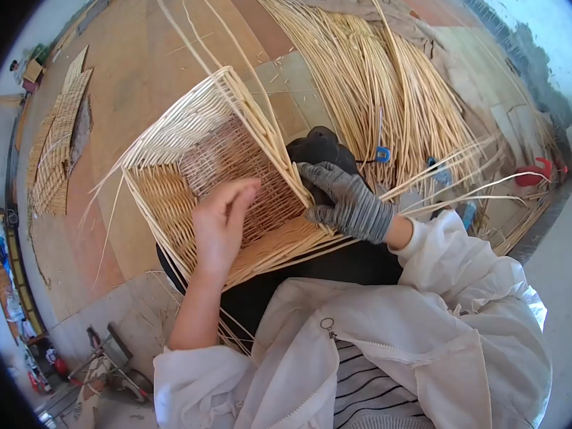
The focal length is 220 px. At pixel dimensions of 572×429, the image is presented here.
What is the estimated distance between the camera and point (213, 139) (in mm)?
444

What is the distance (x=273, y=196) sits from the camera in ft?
1.532

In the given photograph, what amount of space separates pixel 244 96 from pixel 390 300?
13.06 inches

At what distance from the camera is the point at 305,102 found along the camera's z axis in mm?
821

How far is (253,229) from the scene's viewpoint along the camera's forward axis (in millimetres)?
482

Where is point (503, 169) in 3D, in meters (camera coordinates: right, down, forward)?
(1.156, -0.245, 0.718)

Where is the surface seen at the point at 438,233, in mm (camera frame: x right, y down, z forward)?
(188, 25, 224)

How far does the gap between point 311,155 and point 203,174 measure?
0.859 feet

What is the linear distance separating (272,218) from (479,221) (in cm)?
96.4

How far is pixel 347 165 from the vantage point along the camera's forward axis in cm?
32.2

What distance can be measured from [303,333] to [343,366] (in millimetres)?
84

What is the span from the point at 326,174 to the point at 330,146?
9.1 cm

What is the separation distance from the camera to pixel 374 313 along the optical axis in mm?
245

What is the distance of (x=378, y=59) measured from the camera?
2.343 ft

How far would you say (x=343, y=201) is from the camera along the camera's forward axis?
0.813 ft

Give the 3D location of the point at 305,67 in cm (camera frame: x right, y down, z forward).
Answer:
(7.0, -65.6, 81.6)

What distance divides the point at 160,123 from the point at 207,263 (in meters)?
0.219

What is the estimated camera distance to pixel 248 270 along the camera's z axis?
0.318 m
